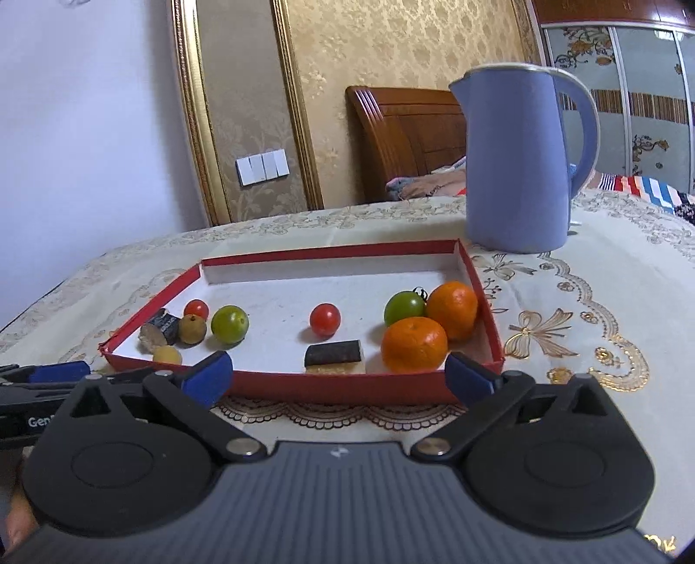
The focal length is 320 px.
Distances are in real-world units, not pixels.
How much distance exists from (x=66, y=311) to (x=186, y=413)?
55.5cm

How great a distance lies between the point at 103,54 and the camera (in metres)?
0.645

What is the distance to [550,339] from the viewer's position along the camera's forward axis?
0.205 m

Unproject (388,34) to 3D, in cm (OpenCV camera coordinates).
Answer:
(23.4, -111.6, 119.2)

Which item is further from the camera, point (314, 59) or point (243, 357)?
point (314, 59)

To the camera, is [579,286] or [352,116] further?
[352,116]

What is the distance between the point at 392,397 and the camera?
0.585 ft

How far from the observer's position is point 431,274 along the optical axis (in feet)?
1.068

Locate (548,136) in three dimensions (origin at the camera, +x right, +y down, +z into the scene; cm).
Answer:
(24.7, -16.2, 29.6)

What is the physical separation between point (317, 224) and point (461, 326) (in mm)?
404

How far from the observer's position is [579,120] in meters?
2.358

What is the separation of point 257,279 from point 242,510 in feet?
1.163

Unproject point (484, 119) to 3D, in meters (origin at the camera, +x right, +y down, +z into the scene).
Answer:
(0.175, -0.185, 0.326)

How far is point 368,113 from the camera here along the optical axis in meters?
1.139

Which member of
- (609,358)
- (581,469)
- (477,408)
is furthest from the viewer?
(609,358)

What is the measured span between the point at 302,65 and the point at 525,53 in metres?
2.180

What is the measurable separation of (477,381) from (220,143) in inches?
39.81

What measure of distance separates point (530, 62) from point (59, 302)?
320.5cm

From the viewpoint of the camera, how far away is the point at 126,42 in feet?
2.228

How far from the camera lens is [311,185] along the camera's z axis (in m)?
1.122

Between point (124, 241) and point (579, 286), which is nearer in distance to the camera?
point (579, 286)

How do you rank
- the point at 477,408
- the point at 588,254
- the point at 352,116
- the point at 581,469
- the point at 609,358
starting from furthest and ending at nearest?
the point at 352,116 > the point at 588,254 > the point at 609,358 > the point at 477,408 > the point at 581,469

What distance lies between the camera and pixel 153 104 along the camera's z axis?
0.814 m
